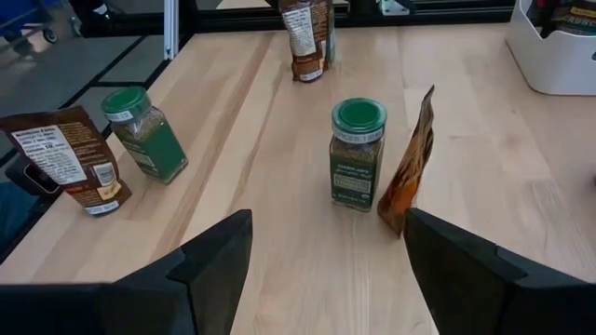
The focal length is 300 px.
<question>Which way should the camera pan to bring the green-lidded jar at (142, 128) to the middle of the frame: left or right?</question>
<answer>Left</answer>
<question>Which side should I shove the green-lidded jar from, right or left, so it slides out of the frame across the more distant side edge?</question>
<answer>Left</answer>
